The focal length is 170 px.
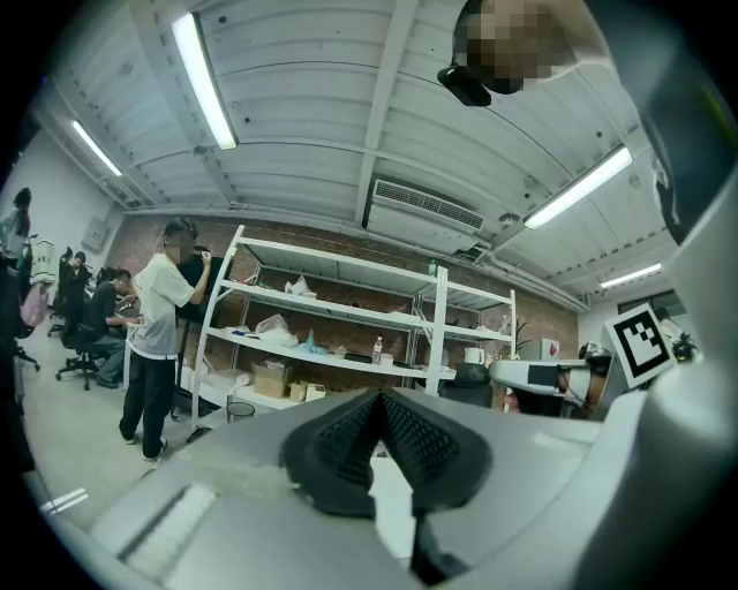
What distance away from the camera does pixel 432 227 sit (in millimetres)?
1751

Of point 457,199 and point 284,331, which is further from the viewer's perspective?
point 457,199

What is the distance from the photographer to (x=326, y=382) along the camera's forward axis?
1.712 m

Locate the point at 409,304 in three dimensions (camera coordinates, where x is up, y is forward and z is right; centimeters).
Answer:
(-7.3, 203.5, 44.9)

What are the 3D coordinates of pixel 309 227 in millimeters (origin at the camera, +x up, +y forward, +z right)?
(921, 2081, -807)

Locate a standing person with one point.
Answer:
[155, 335]

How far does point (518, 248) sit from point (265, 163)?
347.7cm

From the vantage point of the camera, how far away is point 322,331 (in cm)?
182.7

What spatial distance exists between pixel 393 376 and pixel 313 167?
96.49 inches

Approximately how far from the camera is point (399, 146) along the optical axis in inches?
48.63

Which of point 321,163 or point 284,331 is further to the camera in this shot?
point 321,163

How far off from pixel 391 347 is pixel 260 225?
2309 mm

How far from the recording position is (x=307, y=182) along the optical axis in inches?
69.43

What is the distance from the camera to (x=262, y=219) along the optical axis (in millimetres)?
2002

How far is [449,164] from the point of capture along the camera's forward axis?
128.9 centimetres

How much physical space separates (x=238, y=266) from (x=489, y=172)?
9.629ft

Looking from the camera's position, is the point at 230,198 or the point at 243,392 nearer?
the point at 243,392

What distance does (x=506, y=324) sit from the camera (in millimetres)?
1592
